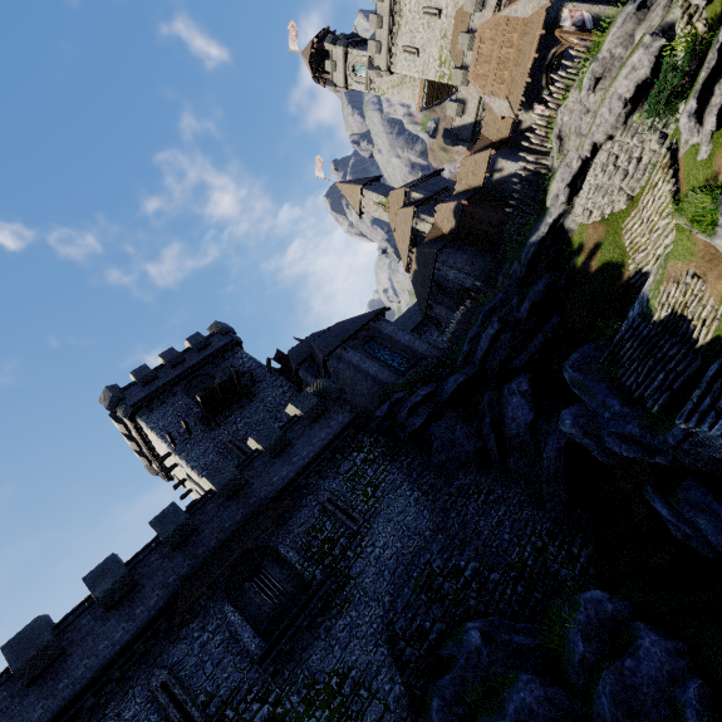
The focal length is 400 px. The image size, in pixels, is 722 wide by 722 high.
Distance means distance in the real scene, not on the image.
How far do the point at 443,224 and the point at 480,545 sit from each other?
82.9 feet

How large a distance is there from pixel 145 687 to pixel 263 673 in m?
4.38

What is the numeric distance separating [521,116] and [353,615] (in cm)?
3212

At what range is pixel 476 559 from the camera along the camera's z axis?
61.0 feet

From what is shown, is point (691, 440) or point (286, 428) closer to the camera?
point (691, 440)

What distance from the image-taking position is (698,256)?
1276cm

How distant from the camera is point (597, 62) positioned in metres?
17.9

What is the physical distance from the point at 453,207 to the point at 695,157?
20.3 m

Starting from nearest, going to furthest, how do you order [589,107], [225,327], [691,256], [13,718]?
[691,256] < [13,718] < [589,107] < [225,327]

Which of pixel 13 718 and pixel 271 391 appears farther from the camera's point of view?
pixel 271 391

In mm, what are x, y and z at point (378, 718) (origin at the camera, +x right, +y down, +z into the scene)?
(647, 13219, 15218)

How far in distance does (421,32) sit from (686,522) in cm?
5576

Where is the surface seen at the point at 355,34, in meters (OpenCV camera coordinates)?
(-0.79, -49.21, 59.23)

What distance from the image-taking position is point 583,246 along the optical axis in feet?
70.0

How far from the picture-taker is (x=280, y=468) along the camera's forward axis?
2152 cm

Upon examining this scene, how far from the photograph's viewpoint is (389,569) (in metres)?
18.7

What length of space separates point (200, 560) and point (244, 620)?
3257mm

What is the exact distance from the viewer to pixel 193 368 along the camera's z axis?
1320 inches

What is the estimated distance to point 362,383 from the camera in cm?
2669

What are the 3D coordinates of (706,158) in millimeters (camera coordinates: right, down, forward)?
(10910, -6396, 12385)

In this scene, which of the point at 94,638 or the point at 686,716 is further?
the point at 94,638

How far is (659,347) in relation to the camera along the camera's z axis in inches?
561

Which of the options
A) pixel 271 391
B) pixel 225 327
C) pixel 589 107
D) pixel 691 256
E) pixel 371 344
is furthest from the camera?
pixel 225 327
